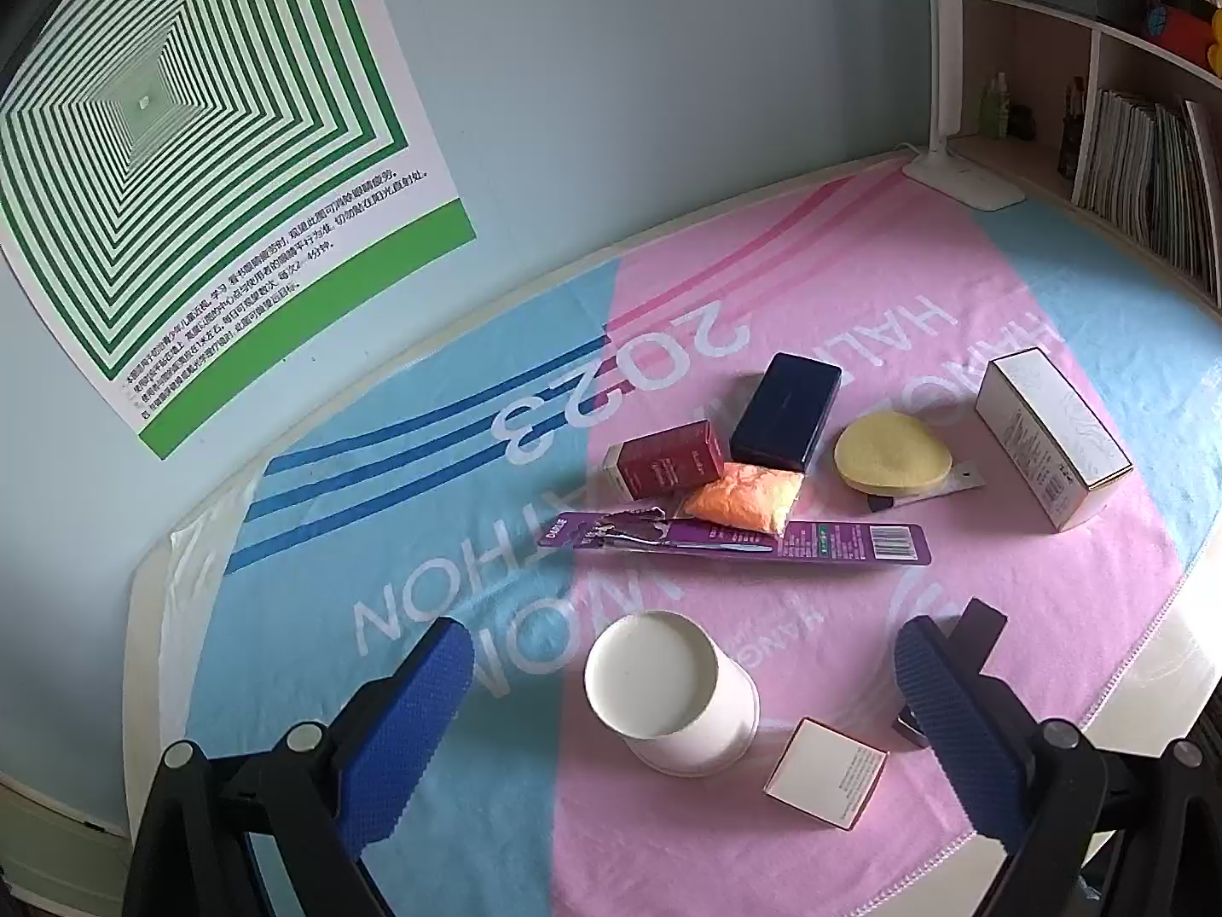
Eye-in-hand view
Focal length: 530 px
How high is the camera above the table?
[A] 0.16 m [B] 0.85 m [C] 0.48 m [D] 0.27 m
D
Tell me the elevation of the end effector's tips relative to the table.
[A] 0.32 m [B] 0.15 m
B
